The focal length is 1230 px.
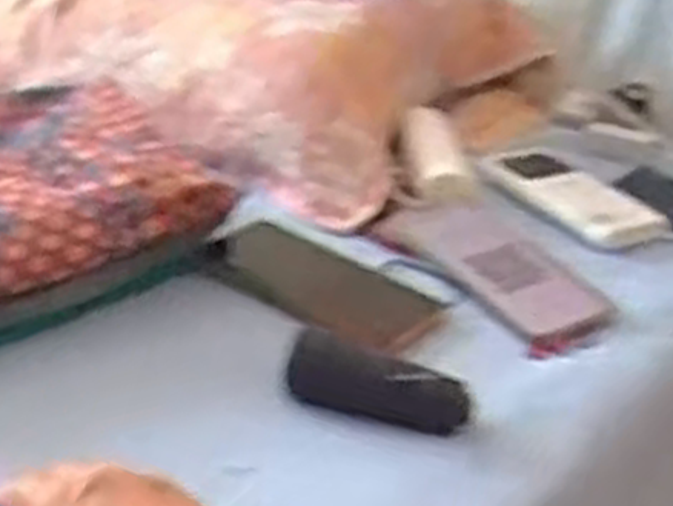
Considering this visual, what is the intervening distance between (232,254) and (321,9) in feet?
0.974

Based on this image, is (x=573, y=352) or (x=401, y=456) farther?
(x=573, y=352)

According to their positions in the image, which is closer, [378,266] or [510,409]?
[510,409]

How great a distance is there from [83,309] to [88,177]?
0.309ft

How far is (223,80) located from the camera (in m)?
1.024

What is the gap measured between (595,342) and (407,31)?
40.8 cm

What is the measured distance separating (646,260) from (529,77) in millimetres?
303

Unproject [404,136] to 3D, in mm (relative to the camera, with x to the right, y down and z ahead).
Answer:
(60, -104, 1112)

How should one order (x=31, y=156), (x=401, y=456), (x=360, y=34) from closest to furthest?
(x=401, y=456)
(x=31, y=156)
(x=360, y=34)

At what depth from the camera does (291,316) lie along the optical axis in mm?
840

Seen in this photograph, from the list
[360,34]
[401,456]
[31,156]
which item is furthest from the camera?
[360,34]

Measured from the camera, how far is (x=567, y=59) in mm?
1178

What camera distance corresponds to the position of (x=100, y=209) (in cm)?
78.8

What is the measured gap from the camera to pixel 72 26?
3.642 ft

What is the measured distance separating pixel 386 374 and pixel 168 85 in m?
0.427

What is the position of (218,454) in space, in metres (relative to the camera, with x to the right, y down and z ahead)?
(-0.066, 0.113, 0.694)

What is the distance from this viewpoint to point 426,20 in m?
1.148

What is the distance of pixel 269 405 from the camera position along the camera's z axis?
2.408 ft

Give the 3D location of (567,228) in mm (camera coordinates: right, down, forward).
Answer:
(176, -19, 978)

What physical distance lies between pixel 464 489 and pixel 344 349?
0.106 metres

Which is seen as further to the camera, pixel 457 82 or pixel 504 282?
pixel 457 82

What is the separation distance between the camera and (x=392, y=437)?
28.45 inches

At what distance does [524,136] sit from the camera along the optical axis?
1.162m
